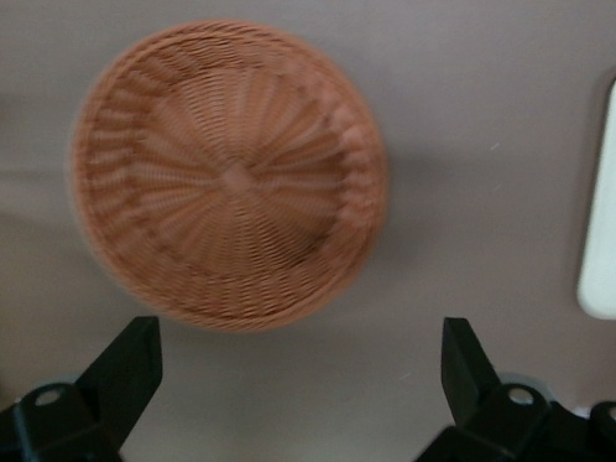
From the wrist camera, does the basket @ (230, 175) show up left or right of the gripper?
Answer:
left
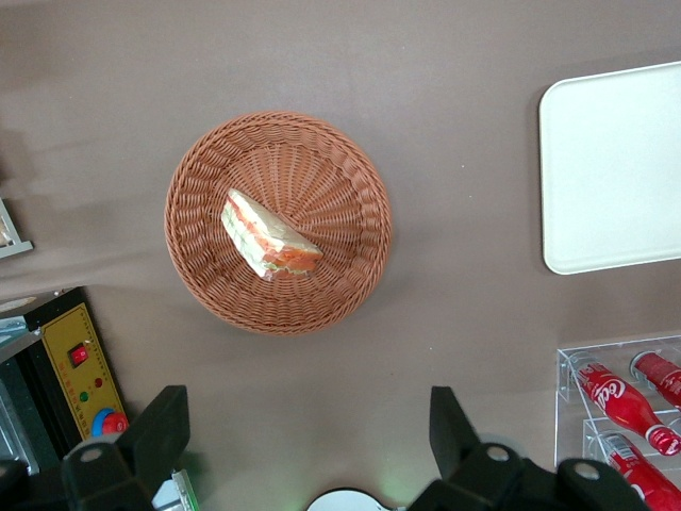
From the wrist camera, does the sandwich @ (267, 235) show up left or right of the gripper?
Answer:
left
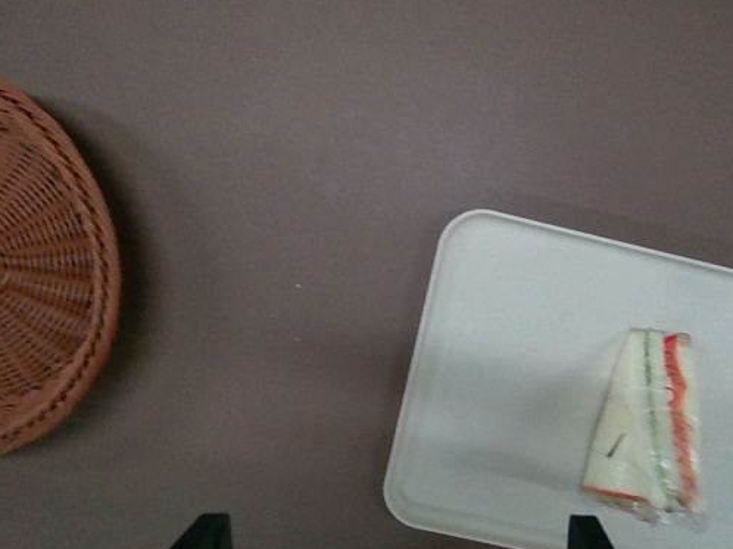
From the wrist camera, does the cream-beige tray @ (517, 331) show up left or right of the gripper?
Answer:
right
